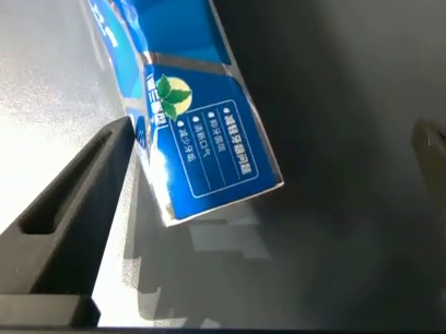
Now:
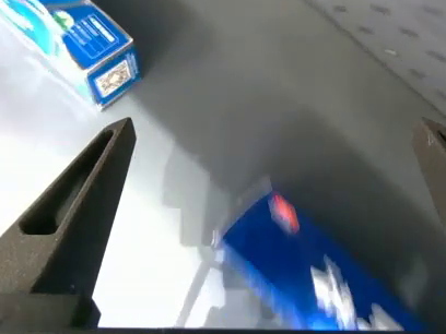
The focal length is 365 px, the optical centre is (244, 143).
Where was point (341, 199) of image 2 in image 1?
out of view
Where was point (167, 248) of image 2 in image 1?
out of view
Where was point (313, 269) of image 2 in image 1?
out of view
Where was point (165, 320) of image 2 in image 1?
out of view
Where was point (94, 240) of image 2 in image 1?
on the gripper
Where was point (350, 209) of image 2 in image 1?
out of view
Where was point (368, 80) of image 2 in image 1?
out of view
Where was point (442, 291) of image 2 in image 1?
out of view
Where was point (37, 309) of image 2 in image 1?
on the gripper
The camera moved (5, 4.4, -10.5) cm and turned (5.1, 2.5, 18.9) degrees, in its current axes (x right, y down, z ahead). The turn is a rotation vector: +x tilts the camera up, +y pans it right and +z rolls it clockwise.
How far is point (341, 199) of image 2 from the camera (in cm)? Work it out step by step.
Same point in image 1: out of view, so can't triangulate
Depth by eye ≈ 25.1 cm
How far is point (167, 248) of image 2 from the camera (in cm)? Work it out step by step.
Same point in image 1: out of view, so can't triangulate
Depth by eye ≈ 22.6 cm
